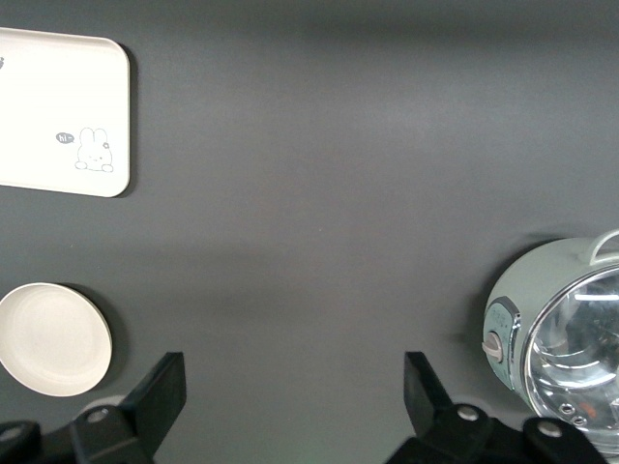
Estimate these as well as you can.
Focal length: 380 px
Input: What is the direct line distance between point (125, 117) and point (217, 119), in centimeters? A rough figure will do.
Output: approximately 14 centimeters
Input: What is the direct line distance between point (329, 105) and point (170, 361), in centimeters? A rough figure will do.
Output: approximately 45 centimeters
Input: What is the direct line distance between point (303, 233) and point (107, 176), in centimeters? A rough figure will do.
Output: approximately 31 centimeters
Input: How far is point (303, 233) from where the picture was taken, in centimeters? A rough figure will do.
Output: approximately 56 centimeters
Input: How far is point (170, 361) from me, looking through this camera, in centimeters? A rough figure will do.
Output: approximately 14 centimeters
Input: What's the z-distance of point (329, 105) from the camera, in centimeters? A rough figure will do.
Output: approximately 52 centimeters
